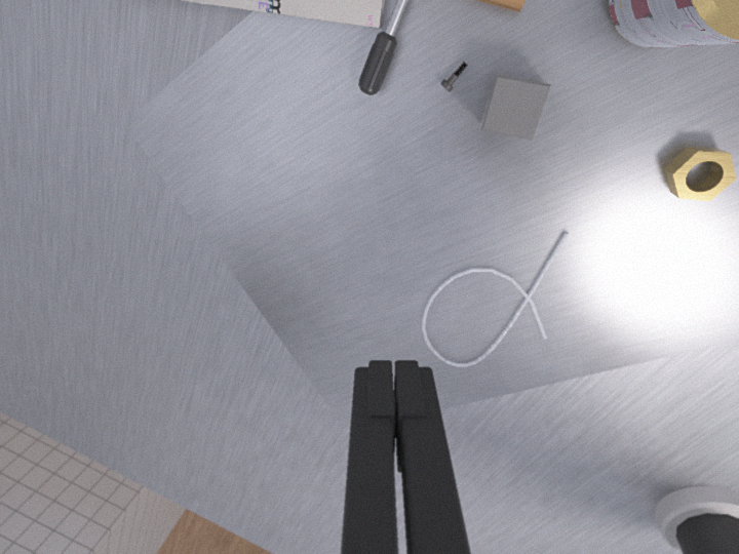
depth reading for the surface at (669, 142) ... 0.28 m
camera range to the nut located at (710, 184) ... 0.28 m
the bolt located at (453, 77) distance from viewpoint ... 0.29 m
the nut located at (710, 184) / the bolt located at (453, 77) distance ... 0.19 m
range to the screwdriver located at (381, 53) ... 0.28 m
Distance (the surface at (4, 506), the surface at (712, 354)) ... 1.06 m
